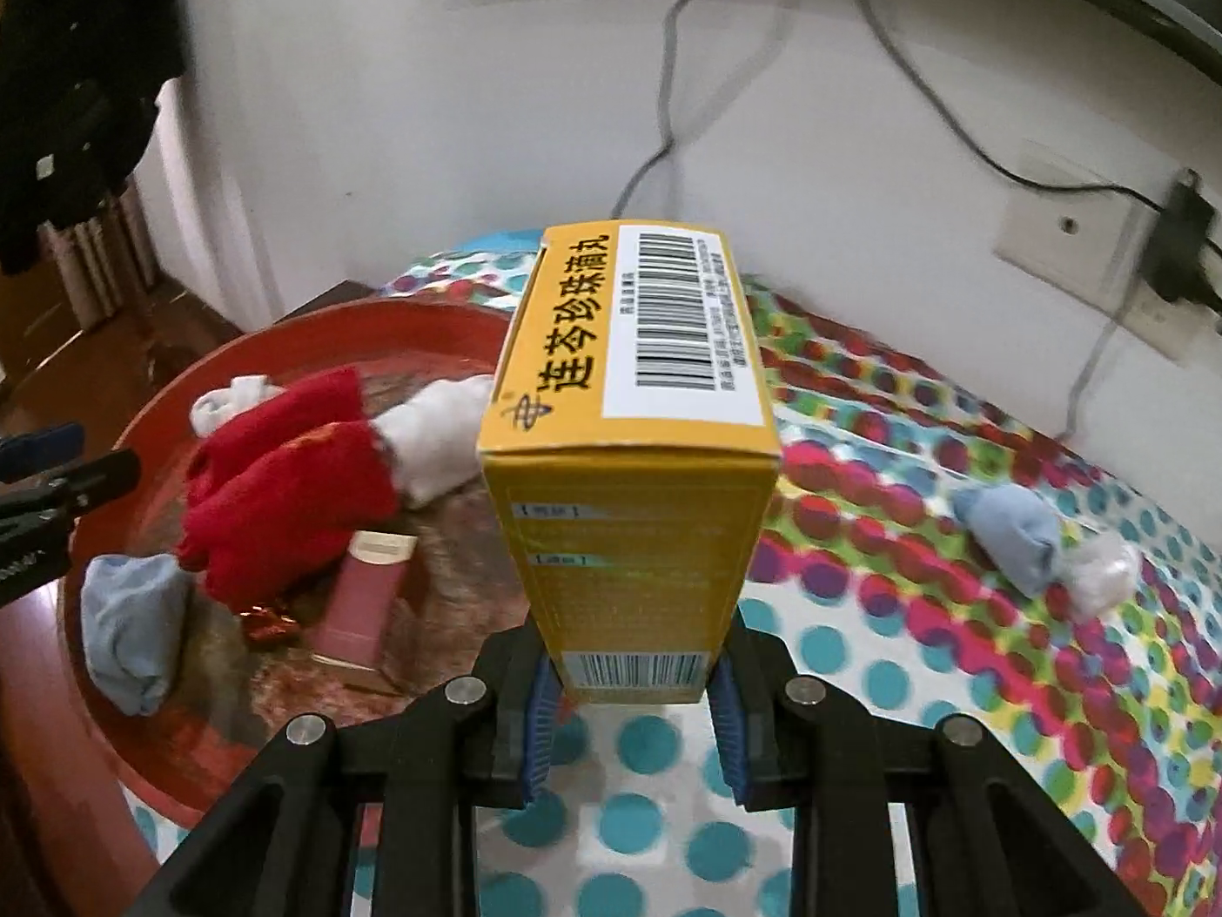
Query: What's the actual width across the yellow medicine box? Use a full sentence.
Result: The span of the yellow medicine box from edge to edge is 3.0 centimeters.
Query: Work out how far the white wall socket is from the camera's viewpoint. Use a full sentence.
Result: The white wall socket has a depth from the camera of 23.9 centimeters.
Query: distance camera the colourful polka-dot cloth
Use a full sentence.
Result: The camera sees the colourful polka-dot cloth at a depth of 14.6 centimeters.
